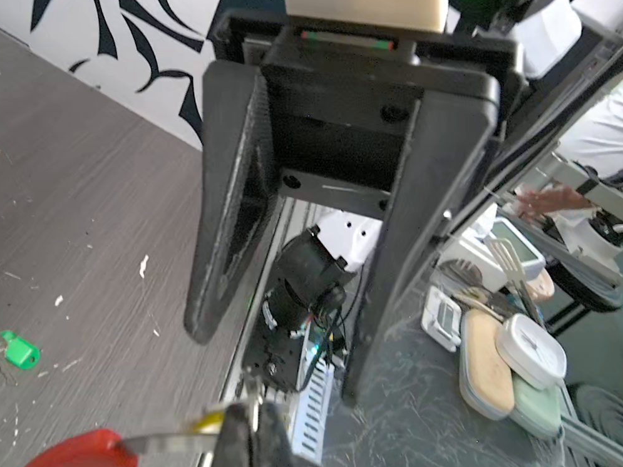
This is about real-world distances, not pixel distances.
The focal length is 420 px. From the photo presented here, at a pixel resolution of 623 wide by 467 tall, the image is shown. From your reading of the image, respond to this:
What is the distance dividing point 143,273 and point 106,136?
0.853ft

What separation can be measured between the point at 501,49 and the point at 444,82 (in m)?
0.024

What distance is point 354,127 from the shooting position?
154 millimetres

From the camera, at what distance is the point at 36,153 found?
545mm

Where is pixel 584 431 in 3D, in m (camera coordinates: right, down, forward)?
(0.414, 0.282, 0.760)

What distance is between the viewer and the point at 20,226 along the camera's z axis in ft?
1.537

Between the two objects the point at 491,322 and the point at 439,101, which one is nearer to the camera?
the point at 439,101

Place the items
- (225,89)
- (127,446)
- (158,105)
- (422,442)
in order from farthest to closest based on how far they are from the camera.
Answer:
(158,105)
(422,442)
(225,89)
(127,446)

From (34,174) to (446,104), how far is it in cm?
58.1

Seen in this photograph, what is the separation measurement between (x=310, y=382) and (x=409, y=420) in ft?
0.487

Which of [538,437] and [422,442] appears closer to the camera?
[422,442]

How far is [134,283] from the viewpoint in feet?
1.674

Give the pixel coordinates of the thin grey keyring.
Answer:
(153, 442)

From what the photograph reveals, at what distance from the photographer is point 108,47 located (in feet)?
2.369

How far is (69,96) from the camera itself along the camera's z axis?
0.654m

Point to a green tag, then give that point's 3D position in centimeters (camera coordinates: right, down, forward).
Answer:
[16,352], at (-29.4, 11.0, 38.9)

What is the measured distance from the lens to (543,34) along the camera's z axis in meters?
0.346

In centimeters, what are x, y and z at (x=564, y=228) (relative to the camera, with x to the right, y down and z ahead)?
(68.3, -2.2, 128.7)

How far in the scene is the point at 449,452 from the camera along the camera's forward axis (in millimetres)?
609
